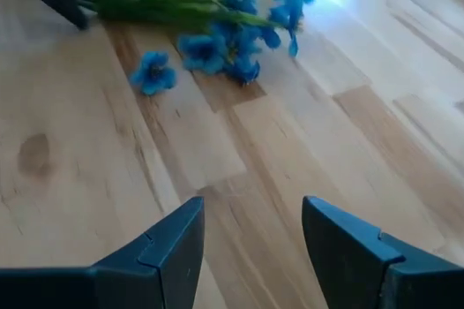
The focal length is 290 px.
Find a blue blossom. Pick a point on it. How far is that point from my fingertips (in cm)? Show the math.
Where the fingertips would meet: at (260, 209), depth ~ 10.9 cm
Blue blossom: at (153, 76), depth ~ 20.7 cm
Forward = object depth - fingertip depth = 20.7 - 10.9 = 9.8 cm
Right of the fingertips ~ -6.8 cm
Down from the fingertips ~ -7.9 cm
Distance = sqrt(forward**2 + right**2 + down**2) = sqrt(9.8**2 + (-6.8)**2 + (-7.9)**2) = 14.3 cm
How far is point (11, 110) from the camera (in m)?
0.182
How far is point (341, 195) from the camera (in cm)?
17.2
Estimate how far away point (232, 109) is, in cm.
20.0
